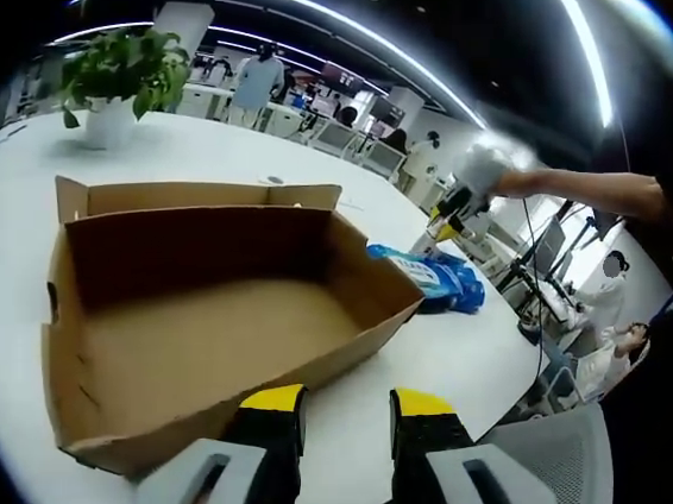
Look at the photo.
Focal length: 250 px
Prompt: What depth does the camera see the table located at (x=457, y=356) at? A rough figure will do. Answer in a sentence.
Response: The photo places the table located at (x=457, y=356) at a depth of 13 in.

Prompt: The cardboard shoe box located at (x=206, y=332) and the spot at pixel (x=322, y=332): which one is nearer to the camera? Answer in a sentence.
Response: Of the spot at pixel (x=322, y=332) and the cardboard shoe box located at (x=206, y=332), the one nearer the lens is the cardboard shoe box located at (x=206, y=332).

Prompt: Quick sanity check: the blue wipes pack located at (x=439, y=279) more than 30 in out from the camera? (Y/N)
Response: N

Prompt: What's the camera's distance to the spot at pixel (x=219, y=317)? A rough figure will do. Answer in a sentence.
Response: The distance from the camera to the spot at pixel (x=219, y=317) comes out to 8 in.

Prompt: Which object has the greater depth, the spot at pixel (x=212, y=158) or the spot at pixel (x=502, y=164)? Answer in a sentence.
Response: Out of the spot at pixel (x=212, y=158) and the spot at pixel (x=502, y=164), the one further from the camera is the spot at pixel (x=212, y=158).

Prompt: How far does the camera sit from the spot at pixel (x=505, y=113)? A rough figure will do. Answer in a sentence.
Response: In this image, the depth of the spot at pixel (x=505, y=113) is roughly 121 in.

